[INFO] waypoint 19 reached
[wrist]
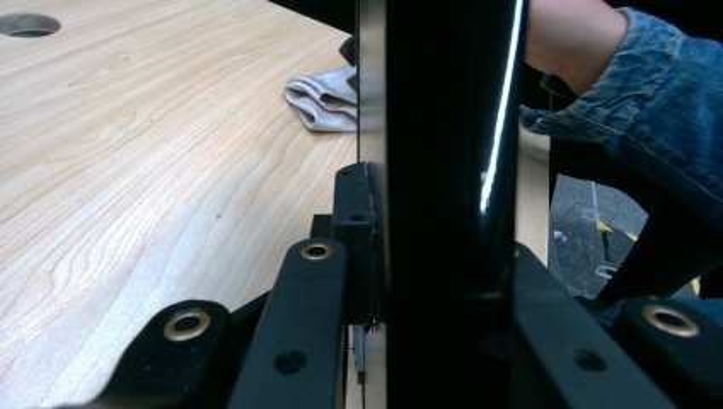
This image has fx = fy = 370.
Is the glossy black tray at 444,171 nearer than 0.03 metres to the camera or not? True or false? false
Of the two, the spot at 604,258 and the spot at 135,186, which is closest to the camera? the spot at 135,186
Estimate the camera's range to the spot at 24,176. 0.238 metres
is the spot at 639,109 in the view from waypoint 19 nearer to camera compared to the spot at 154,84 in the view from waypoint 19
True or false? true
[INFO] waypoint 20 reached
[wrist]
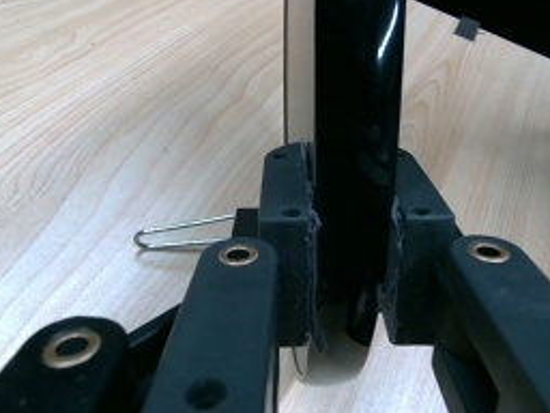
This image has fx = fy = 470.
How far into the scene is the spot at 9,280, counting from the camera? 0.205 metres
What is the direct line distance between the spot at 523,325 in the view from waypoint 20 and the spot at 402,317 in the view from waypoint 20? 0.031 metres
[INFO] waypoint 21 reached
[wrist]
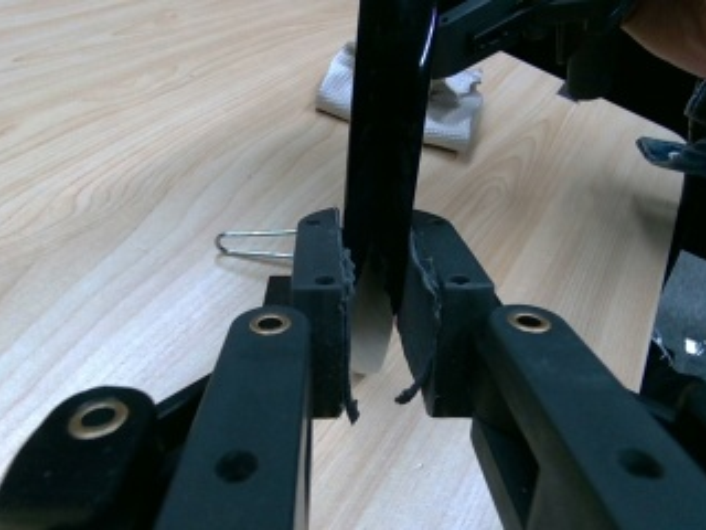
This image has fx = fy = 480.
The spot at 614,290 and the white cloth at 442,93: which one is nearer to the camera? the spot at 614,290
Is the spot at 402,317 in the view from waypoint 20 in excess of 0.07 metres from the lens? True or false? true
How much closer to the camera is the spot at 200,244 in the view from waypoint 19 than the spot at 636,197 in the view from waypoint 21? 0.123 metres
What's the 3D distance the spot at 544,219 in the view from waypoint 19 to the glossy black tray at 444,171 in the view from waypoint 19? 0.309 metres
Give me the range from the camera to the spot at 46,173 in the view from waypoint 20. 0.246 metres
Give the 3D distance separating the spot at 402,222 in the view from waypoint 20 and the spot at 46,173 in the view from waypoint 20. 0.216 metres
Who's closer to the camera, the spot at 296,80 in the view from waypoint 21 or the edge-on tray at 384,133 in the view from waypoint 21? the edge-on tray at 384,133 in the view from waypoint 21
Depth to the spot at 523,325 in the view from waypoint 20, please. 0.059 metres
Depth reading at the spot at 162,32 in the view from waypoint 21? 0.371 metres
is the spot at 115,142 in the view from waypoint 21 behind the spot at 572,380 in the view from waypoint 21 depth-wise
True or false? true
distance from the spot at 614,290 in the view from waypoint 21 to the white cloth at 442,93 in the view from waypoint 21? 0.173 metres
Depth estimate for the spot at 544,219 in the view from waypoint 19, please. 0.327 metres
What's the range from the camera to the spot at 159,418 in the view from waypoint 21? 0.062 metres
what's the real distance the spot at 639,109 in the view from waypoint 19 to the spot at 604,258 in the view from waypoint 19 1.149 metres
